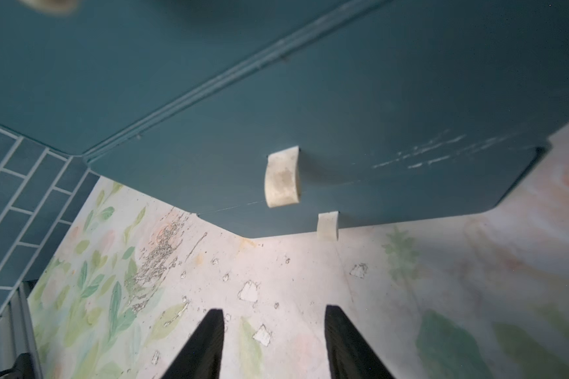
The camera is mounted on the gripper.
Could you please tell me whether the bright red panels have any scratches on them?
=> The panels are dark blue-teal, not red, and one is scratched.
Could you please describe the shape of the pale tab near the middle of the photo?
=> It is a roughly rectangular tab with a slight curve.
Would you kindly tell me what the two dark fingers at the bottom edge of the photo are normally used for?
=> They are normally used for gripping and holding objects.
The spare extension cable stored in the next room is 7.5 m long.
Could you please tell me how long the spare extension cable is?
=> 7.5 m
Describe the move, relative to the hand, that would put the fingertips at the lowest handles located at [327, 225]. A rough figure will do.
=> Right: 0.04 metres, then up: 0.00 metres, then forward: 0.06 metres.
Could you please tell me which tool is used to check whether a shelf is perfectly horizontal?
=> A spirit level
